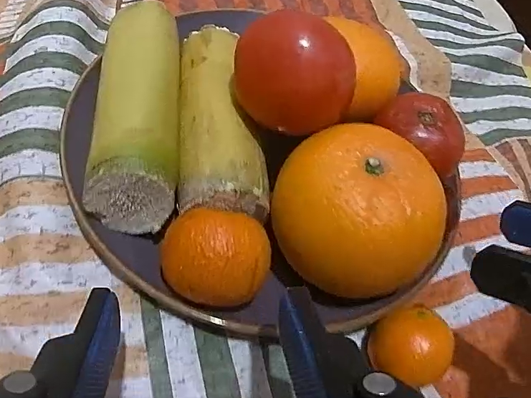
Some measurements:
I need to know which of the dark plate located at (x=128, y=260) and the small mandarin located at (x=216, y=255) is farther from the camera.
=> dark plate
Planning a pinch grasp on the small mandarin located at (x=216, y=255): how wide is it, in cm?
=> 3.7
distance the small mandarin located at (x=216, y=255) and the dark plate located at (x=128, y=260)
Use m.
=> 0.040
